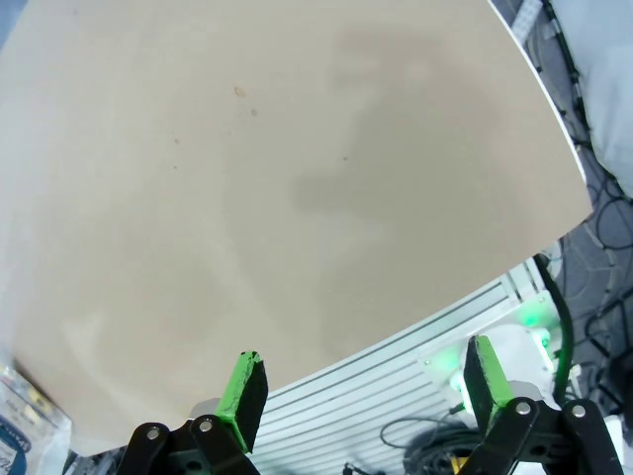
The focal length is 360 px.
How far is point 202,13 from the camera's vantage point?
24.8cm

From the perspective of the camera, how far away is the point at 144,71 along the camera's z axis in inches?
10.62

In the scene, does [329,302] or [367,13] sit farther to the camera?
[329,302]

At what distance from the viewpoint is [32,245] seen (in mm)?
356

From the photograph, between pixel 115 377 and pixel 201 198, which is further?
pixel 115 377

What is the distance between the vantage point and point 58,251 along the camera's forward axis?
1.177ft

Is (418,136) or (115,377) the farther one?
(115,377)

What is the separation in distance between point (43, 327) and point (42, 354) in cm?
8.0

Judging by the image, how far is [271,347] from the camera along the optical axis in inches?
16.15

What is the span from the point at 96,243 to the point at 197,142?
17.7cm

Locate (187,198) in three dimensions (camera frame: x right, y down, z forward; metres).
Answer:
(-0.125, -0.045, 0.327)

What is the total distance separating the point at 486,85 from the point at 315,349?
13.24 inches

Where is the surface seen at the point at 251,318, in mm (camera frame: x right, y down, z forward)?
(-73, 82, 391)

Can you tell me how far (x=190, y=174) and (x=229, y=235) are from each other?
7.1 cm

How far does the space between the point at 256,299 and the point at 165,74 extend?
245mm

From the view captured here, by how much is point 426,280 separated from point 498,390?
0.944 feet

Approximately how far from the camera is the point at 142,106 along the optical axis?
0.285 metres

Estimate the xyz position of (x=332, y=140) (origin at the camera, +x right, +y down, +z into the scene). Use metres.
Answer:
(0.014, -0.091, 0.300)

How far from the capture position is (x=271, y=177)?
31.7 centimetres

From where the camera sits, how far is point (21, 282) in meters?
0.385

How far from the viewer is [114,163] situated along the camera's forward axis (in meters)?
0.310
